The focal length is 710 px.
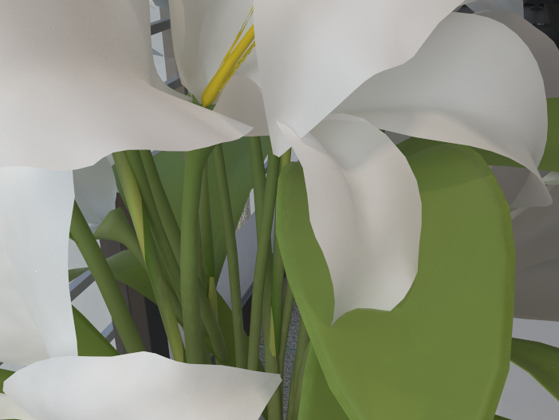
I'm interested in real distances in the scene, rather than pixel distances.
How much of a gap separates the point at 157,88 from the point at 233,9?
0.04 m

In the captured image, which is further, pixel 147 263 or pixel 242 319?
pixel 242 319

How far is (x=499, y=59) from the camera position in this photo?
0.21 m

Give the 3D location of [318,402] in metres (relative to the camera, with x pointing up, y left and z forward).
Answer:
(-0.06, -0.01, 0.21)

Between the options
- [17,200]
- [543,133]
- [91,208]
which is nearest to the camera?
[17,200]

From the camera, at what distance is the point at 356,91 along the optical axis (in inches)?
8.2

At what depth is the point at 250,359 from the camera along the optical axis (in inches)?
14.6

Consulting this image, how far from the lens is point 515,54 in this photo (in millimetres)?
208

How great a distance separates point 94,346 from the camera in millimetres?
332

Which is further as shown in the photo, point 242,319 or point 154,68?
point 242,319

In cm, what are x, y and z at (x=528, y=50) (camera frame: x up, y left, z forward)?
(5, -7, 21)

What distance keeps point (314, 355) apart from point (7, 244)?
0.32 ft

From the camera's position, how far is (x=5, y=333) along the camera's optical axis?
0.23 metres

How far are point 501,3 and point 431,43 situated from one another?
0.24 m

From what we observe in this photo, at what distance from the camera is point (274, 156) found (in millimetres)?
330

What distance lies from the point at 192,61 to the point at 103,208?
0.21 m

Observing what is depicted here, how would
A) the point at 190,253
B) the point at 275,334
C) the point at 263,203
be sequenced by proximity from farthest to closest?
1. the point at 275,334
2. the point at 263,203
3. the point at 190,253

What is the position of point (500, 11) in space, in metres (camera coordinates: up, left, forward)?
(0.09, -0.10, 0.31)

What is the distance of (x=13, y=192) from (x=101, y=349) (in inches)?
6.1

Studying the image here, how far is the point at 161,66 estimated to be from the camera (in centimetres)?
212

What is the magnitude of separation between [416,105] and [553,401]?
2.16ft

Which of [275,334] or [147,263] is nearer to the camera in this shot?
[147,263]

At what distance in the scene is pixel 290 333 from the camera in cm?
182
